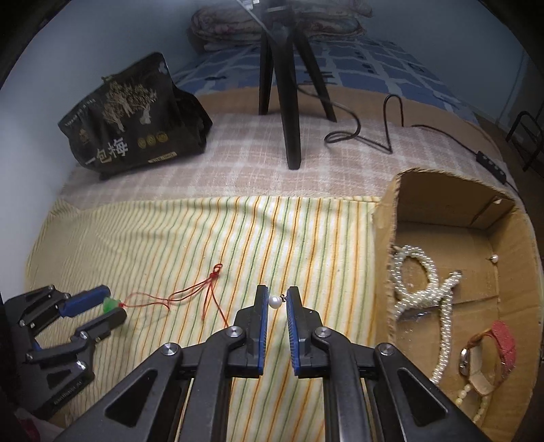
The pendant at pixel 109,304 and the black printed snack bag at pixel 132,119: which of them is farther from the lens?
black printed snack bag
Has the cloth at pixel 210,238 got more than 300mm of space between it and the camera?
No
Depth reading at the black tripod at pixel 289,102? I need it in mm. Just the number.
180
Does the checked pink blanket at pixel 238,170 sit beyond the 400mm mark from the camera?
No
